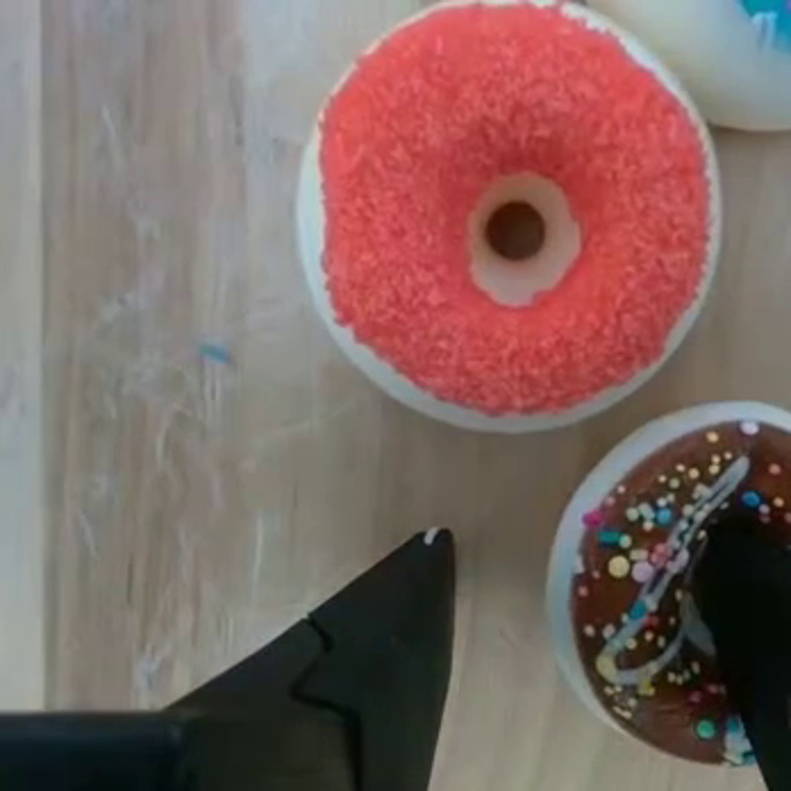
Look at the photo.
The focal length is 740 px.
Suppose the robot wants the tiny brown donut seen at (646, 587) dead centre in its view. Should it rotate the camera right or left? right
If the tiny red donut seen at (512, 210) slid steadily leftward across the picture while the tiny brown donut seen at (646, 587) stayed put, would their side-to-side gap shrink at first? no
